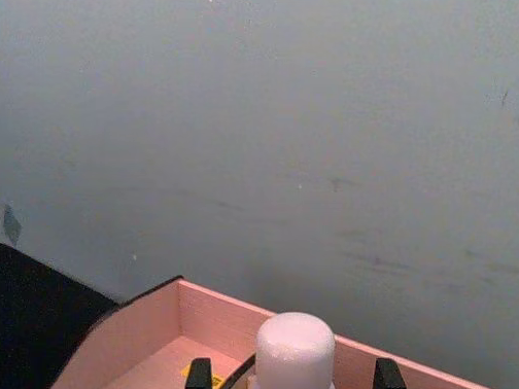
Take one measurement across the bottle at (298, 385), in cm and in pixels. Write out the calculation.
Actual span ≈ 4.0 cm
Endpoints: (249, 385), (333, 385)
Span in pixels = 333 − 249 = 84 px
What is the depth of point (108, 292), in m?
0.581
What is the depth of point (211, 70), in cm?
35.7
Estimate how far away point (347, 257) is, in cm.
33.9
